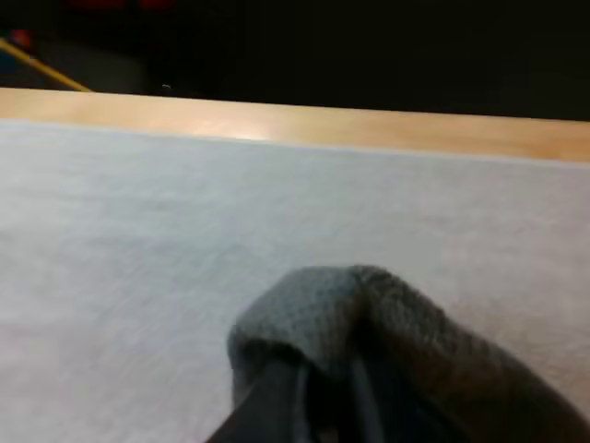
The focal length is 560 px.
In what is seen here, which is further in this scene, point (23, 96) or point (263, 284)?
point (23, 96)

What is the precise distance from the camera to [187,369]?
45.3 cm

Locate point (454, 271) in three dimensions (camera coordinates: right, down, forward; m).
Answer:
(0.122, 0.033, 0.447)

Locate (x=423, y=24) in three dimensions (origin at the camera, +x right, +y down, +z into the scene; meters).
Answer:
(0.128, -0.217, 0.596)

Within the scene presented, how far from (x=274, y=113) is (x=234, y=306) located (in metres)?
0.210

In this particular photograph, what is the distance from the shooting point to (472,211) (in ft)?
1.547

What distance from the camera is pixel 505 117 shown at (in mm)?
512

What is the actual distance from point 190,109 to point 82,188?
5.42 inches

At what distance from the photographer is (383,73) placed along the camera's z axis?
57.8 cm

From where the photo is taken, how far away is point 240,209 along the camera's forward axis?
1.712 feet

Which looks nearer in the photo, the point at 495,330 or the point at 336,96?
the point at 495,330

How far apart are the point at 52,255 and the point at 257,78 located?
0.276 metres

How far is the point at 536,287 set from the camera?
428mm

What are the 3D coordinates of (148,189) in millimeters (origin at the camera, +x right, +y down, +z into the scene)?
(-151, -40, 556)

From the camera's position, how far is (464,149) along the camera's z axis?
1.652ft

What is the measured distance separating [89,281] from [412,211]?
11.66 inches

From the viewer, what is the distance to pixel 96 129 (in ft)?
2.012

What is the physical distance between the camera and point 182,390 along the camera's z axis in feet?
1.462

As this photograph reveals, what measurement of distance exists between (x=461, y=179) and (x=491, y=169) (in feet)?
0.090

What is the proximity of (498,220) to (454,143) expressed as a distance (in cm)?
8.7
